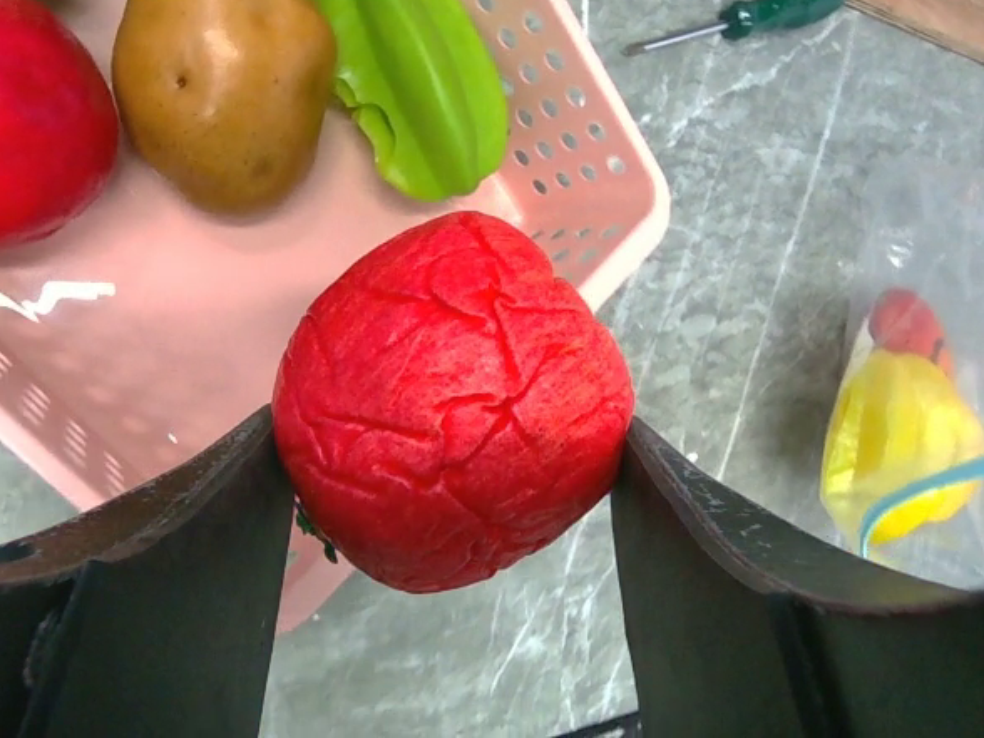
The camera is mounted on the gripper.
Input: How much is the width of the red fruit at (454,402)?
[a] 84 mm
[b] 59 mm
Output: b
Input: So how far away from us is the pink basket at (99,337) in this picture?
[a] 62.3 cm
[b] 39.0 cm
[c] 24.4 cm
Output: c
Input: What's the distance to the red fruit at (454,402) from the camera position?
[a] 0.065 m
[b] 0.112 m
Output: b
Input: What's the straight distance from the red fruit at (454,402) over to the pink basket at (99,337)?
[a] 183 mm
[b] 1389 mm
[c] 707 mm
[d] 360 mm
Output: a
